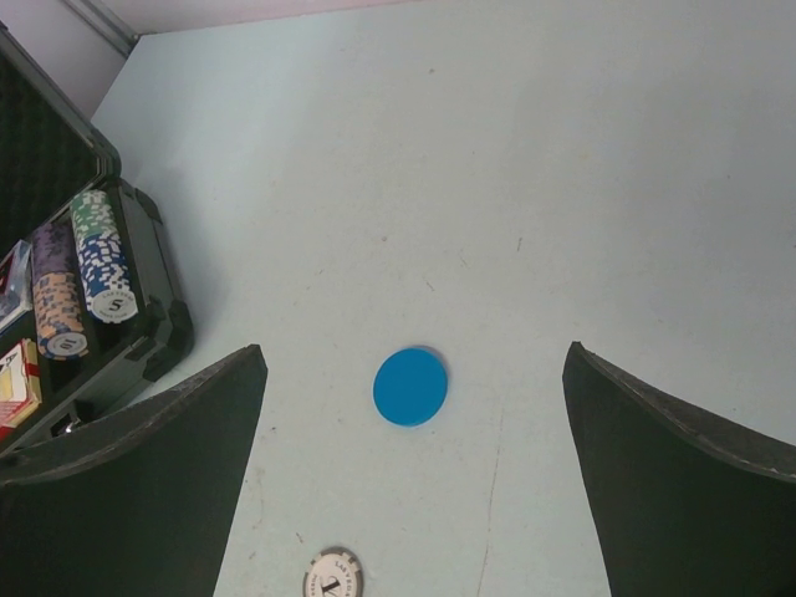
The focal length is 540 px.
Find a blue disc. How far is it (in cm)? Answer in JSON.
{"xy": [411, 388], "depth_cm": 34.2}
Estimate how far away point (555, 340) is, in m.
0.32
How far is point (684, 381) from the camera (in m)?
0.28
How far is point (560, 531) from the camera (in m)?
0.28
